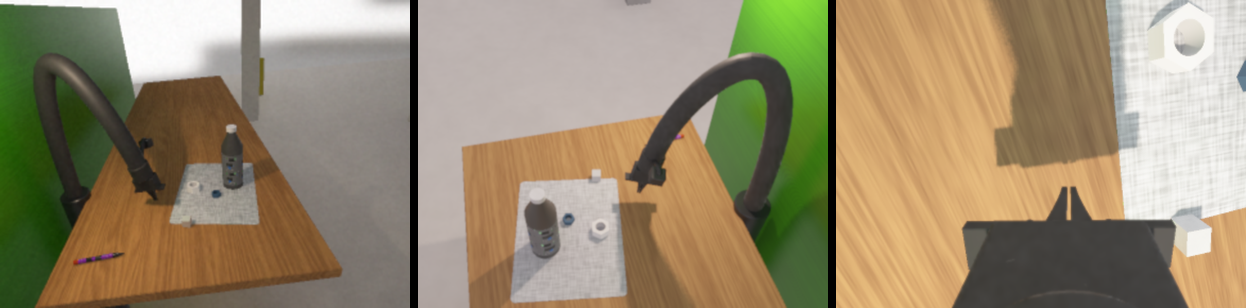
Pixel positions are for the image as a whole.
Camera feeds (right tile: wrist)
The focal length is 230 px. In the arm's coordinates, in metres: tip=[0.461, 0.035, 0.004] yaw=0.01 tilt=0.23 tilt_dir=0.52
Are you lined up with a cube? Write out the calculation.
Cube: pixel (1192, 235)
Spot straight below the gripper: (1061, 174)
Offset right in the picture ≈ 0.102 m
Offset up in the picture ≈ -0.050 m
Picture right, in the arm's axes = (cos(yaw), sin(yaw)) = (cos(0.01), sin(0.01)) = (1.000, 0.010)
Picture up, in the arm's axes = (-sin(yaw), cos(yaw)) = (-0.010, 1.000)
Move = offset right × picture right + offset up × picture up = 0.102 × (1.000, 0.010) + (-0.050) × (-0.010, 1.000) = (0.102, -0.049) m
New position = tip + move = (0.461, 0.035) + (0.102, -0.049) = (0.563, -0.014) m
Length of the move = √(0.102² + (-0.049)²) = 0.113 m
Lined up (within 0.02 m)? 0.113 ≥ 0.02, so no
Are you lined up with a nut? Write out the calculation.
Nut: pixel (1193, 36)
Spot straight below the gripper: (1061, 174)
Offset right in the picture ≈ 0.098 m
Offset up in the picture ≈ 0.103 m
Picture right, in the arm's axes = (cos(yaw), sin(yaw)) = (cos(0.01), sin(0.01)) = (1.000, 0.010)
Picture up, in the arm's axes = (-sin(yaw), cos(yaw)) = (-0.010, 1.000)
Move = offset right × picture right + offset up × picture up = 0.098 × (1.000, 0.010) + 0.103 × (-0.010, 1.000) = (0.097, 0.104) m
New position = tip + move = (0.461, 0.035) + (0.097, 0.104) = (0.558, 0.139) m
Length of the move = √(0.097² + 0.104²) = 0.142 m
Lined up (within 0.02 m)? 0.142 ≥ 0.02, so no
